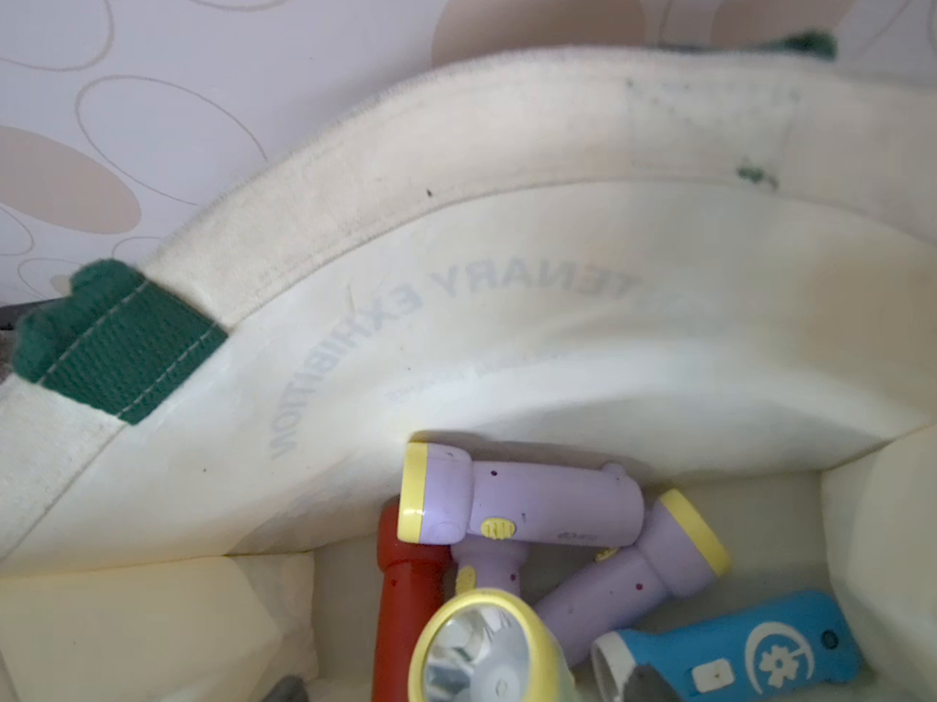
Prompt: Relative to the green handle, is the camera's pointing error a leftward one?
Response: No

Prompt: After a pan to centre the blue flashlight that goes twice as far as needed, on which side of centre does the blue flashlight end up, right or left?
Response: Left

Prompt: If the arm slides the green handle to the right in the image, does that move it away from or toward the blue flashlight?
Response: Toward

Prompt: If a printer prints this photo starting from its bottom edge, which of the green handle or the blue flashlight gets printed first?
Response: The blue flashlight

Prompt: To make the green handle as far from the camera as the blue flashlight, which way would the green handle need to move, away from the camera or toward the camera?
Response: Away from the camera

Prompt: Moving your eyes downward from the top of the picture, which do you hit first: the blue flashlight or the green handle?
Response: The green handle

